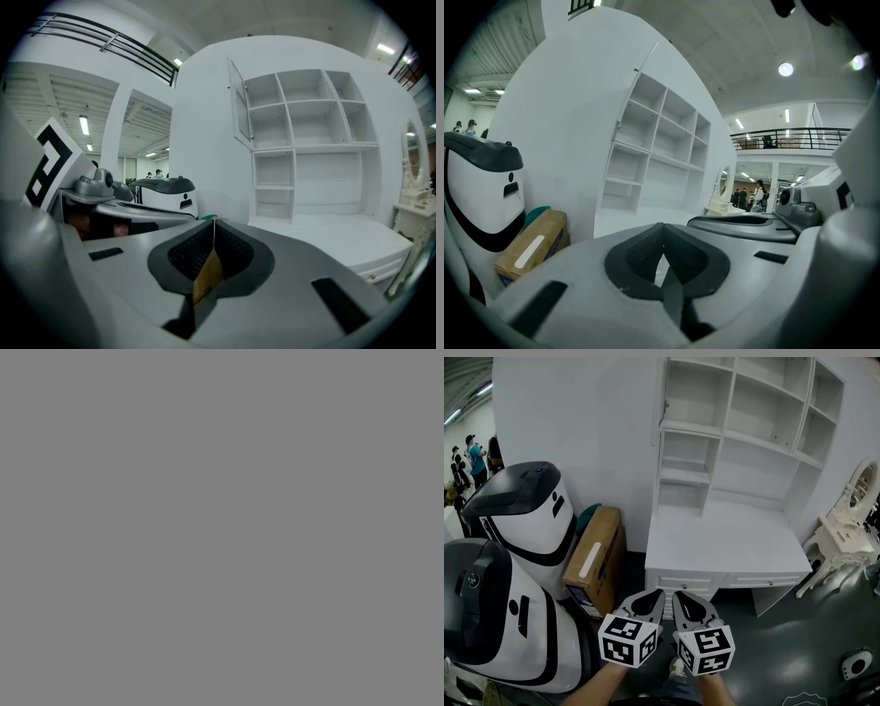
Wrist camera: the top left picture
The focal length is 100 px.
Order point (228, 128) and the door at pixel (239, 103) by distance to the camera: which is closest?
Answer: The door at pixel (239, 103)
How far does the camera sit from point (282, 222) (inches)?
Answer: Approximately 23.1 in
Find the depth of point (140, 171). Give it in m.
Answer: Approximately 5.245 m
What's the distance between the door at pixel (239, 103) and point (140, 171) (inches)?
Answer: Approximately 259.0 in
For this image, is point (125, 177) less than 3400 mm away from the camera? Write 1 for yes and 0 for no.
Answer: 0
